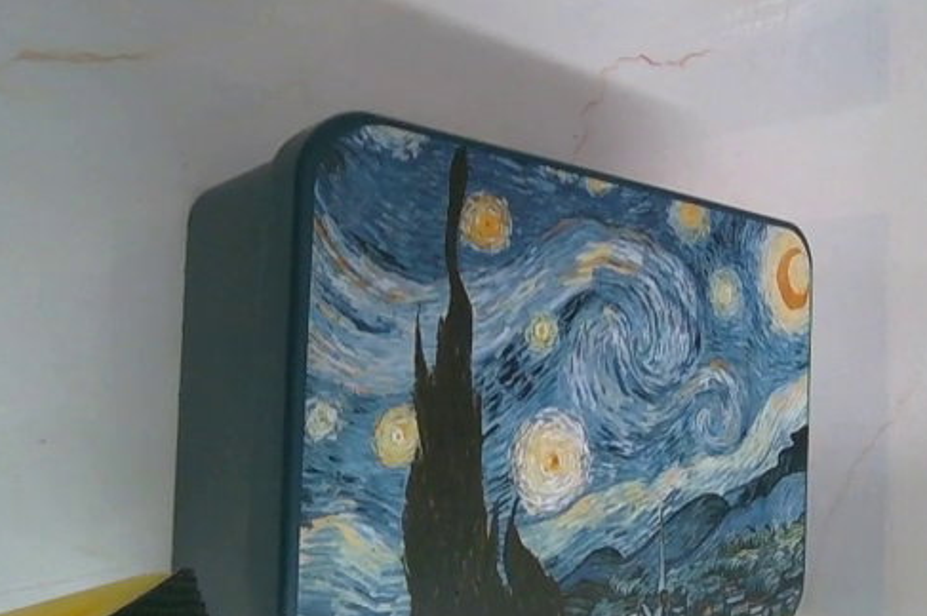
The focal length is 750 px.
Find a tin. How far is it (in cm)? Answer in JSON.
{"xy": [539, 447], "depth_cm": 16.5}
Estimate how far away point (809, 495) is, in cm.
39.1
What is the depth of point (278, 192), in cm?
13.4
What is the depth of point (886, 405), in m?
0.45
